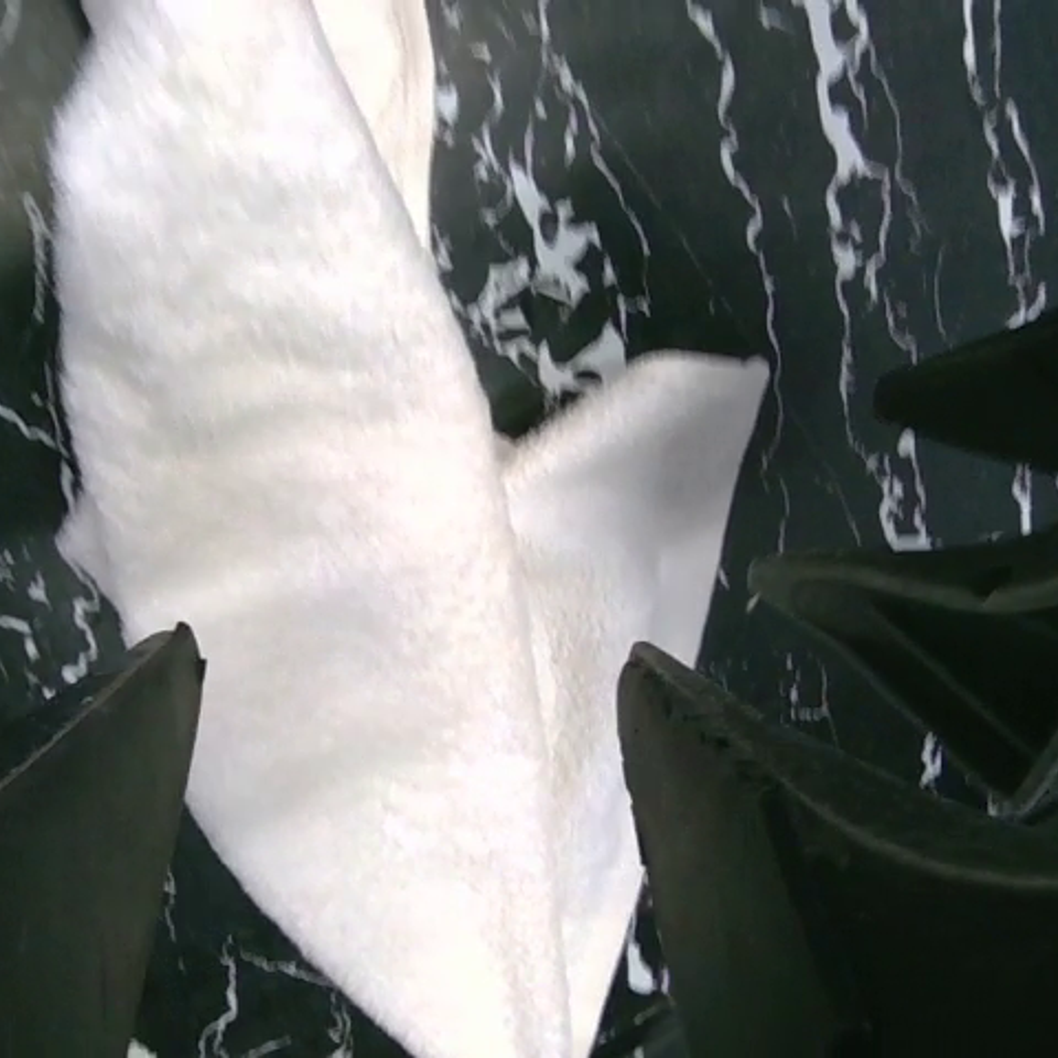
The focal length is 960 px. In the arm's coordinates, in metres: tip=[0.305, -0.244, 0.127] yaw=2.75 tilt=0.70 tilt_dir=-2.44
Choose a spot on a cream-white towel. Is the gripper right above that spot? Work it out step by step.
Cream-white towel: pixel (270, 441)
Going straight down, the gripper lands at: (295, 544)
Gap right in the image: about -0.006 m
Gap up in the image: about 0.025 m
Image right, in the arm's axes = (cos(yaw), sin(yaw)) = (cos(2.75), sin(2.75)) = (-0.924, 0.382)
Image up, in the arm's axes = (-sin(yaw), cos(yaw)) = (-0.382, -0.924)
Move = gap right * image right + gap up * image up = -0.006 * (-0.924, 0.382) + 0.025 * (-0.382, -0.924) = (-0.004, -0.025) m
Target = tip + move = (0.305, -0.244) + (-0.004, -0.025) = (0.301, -0.269) m
Length of the move = sqrt((-0.004)^2 + (-0.025)^2) = 0.025 m
Lined up (within 0.02 m)? 0.025 >= 0.02, so no
